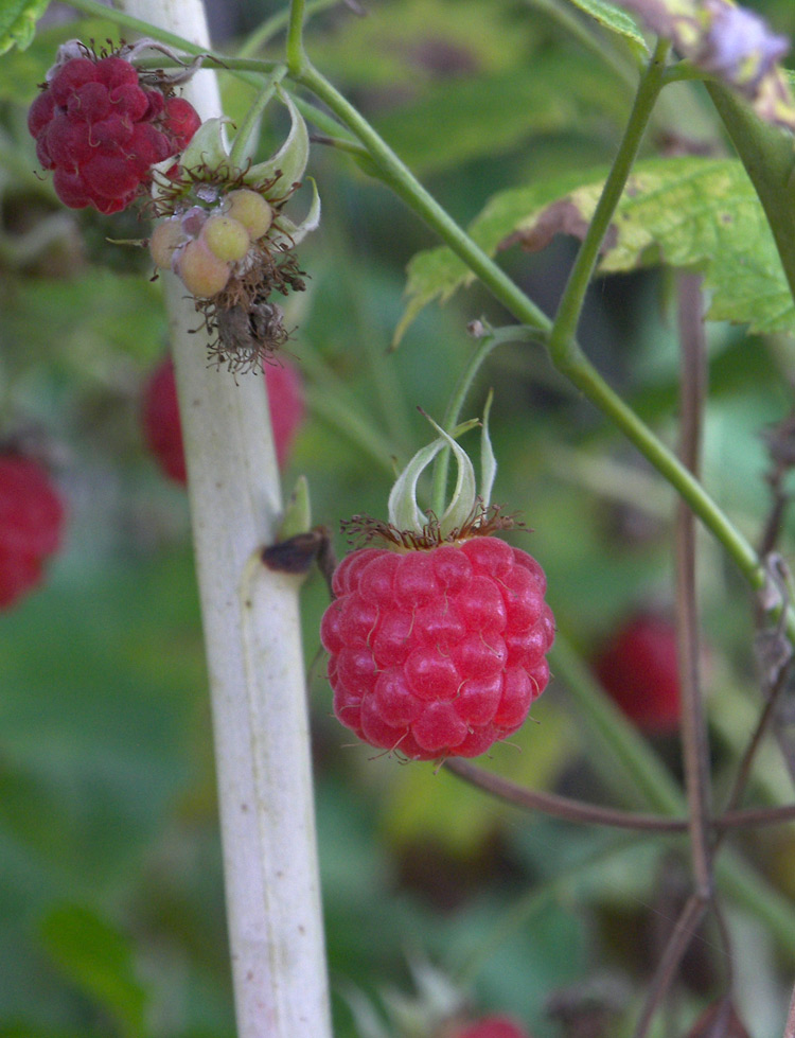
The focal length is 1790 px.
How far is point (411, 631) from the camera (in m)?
0.134
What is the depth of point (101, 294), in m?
0.244
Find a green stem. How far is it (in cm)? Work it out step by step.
Position in the image: (606, 206)
Opposite edges: (552, 358), (664, 40)
Size in the image = sqrt((664 - 552)^2 + (358 - 40)^2) = 337 px
Actual size: about 2.5 cm
Depth = focal length * actual size / size in the image = 1790 * 2.5 / 337 = 13.3 cm
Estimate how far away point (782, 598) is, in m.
0.156
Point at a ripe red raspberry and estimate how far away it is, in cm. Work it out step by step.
Position in the image: (437, 645)
Opposite edges: (335, 693), (543, 596)
Size in the image = sqrt((543 - 335)^2 + (693 - 596)^2) = 230 px
Actual size: about 1.7 cm
Depth = focal length * actual size / size in the image = 1790 * 1.7 / 230 = 13.2 cm
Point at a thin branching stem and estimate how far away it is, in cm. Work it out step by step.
Position in the image: (688, 579)
Opposite edges: (688, 274), (705, 897)
Size in the image = sqrt((705 - 688)^2 + (897 - 274)^2) = 623 px
Actual size: about 6.3 cm
Depth = focal length * actual size / size in the image = 1790 * 6.3 / 623 = 18.1 cm
